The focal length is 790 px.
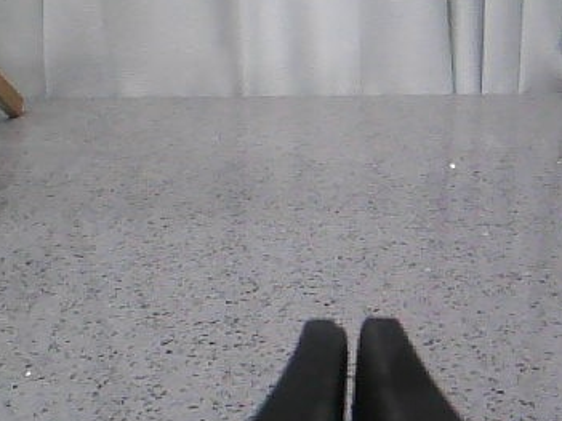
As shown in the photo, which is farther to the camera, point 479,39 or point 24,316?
point 479,39

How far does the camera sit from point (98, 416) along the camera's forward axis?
0.970ft

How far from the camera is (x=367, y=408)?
8.9cm

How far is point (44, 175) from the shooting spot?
549 mm

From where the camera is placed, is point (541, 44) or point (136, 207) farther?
point (541, 44)

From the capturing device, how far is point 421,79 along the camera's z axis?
71.4 centimetres

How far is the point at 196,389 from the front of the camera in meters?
0.31

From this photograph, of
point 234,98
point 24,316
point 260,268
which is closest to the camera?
point 24,316

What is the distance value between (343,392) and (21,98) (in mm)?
652

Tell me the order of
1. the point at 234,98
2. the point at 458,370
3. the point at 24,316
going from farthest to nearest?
the point at 234,98, the point at 24,316, the point at 458,370

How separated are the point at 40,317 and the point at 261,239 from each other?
0.12 meters

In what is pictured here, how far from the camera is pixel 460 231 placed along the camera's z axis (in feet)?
1.40

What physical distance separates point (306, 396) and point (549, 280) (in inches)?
12.09

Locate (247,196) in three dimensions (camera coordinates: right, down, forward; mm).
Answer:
(-21, -9, 493)

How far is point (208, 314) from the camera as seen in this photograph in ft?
1.18

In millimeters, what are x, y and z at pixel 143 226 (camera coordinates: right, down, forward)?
(-77, 9, 456)

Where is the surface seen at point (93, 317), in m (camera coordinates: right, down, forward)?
(-0.082, 0.046, 0.362)

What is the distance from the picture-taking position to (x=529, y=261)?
38.7cm

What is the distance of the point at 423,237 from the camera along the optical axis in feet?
1.38

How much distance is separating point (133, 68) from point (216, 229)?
33.5 centimetres

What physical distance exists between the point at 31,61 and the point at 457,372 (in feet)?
1.86

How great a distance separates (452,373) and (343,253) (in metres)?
0.12

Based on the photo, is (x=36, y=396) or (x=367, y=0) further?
(x=367, y=0)
